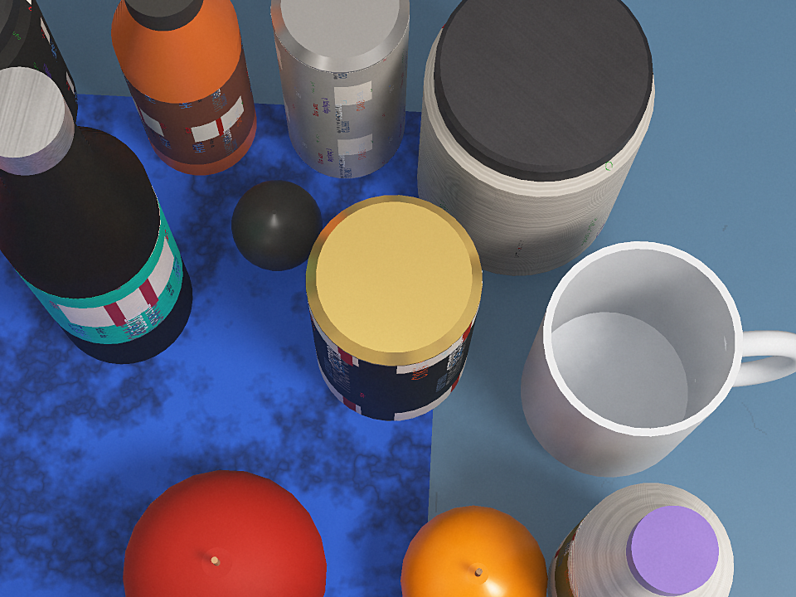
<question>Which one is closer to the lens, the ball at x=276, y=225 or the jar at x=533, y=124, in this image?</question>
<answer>The jar</answer>
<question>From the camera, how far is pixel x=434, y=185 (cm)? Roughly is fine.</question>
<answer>Around 69 cm</answer>
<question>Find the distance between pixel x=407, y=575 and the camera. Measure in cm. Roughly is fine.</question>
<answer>Around 68 cm</answer>
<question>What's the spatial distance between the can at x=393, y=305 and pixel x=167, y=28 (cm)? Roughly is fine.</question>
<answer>Around 13 cm</answer>
